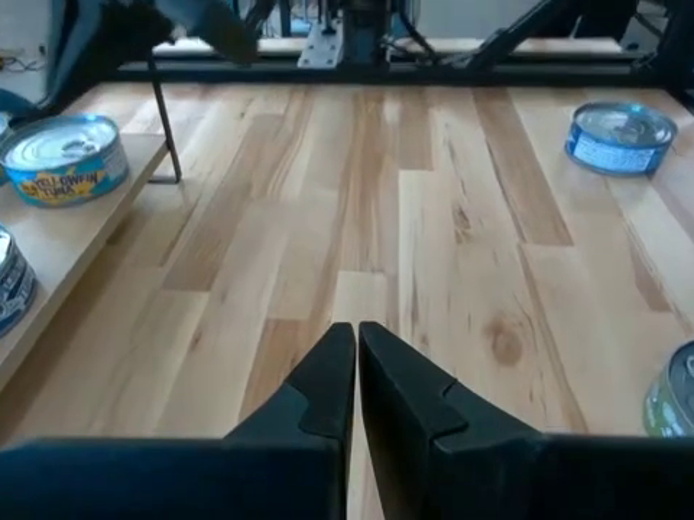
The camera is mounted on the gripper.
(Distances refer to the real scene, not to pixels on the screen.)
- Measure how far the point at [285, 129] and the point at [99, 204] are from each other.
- distance from the point at [285, 129] to the point at [99, 204] is roughly 24cm
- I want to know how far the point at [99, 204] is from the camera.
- The point at [99, 204] lies at roughly 33cm from the camera.
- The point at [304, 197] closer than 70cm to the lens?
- yes
